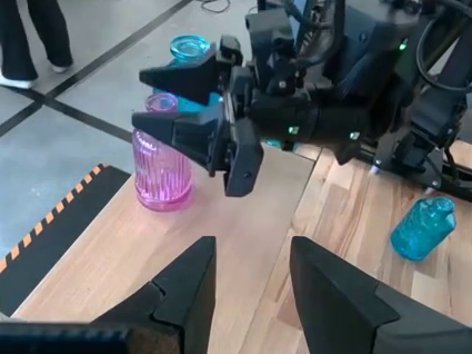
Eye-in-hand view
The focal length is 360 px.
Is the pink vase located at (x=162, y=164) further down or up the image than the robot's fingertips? The pink vase located at (x=162, y=164) is further up in the image.
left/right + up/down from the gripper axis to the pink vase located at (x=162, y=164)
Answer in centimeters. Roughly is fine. It's 7 cm left and 4 cm down.
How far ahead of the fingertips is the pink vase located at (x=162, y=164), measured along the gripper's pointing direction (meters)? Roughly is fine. 0.25 m or so.
